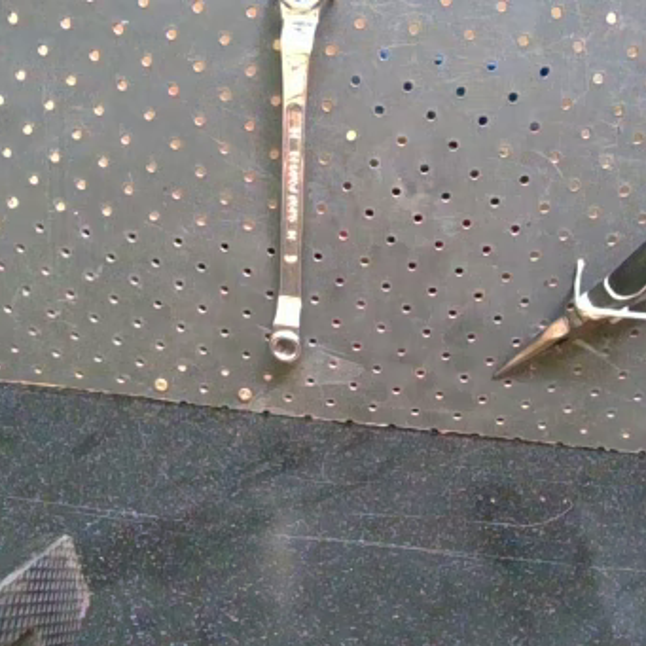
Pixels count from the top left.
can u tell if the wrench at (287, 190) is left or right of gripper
Looks like left.
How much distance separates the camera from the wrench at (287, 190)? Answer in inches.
About 12.5in from the camera.
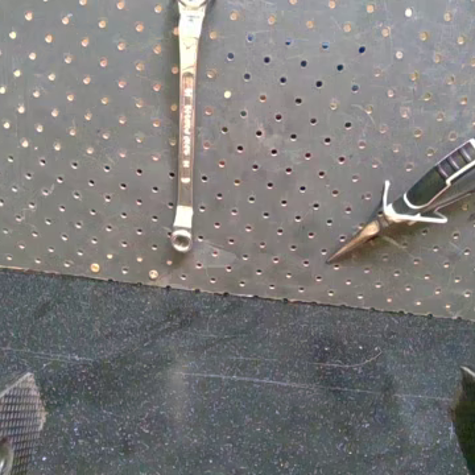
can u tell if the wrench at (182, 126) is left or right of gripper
Looks like left.
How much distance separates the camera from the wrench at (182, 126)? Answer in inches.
About 12.4in from the camera.
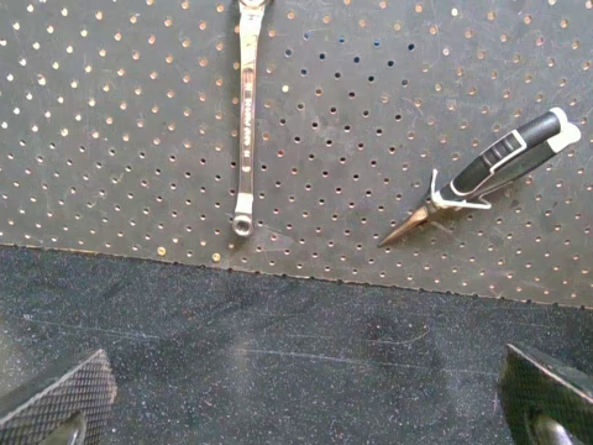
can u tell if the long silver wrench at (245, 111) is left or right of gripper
Looks like left.
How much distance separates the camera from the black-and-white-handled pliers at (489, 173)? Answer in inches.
About 11.0in from the camera.
